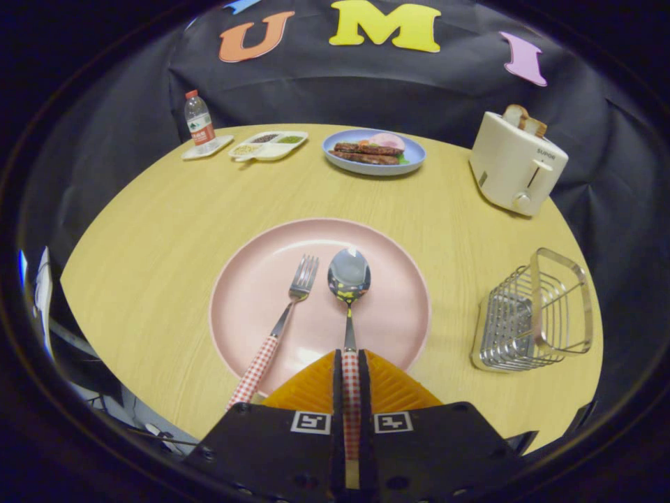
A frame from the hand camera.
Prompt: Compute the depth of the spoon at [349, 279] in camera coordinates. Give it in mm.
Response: Its depth is about 179 millimetres.

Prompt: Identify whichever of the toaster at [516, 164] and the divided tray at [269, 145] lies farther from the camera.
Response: It would be the divided tray.

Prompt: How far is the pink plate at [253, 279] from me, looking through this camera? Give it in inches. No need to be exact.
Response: The camera is 8 inches from the pink plate at [253, 279].

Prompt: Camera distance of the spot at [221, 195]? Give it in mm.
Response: I'd estimate 326 millimetres.

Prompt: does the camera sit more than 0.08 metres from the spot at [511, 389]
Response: Yep.

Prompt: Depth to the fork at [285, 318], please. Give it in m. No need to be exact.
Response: 0.18 metres from the camera.

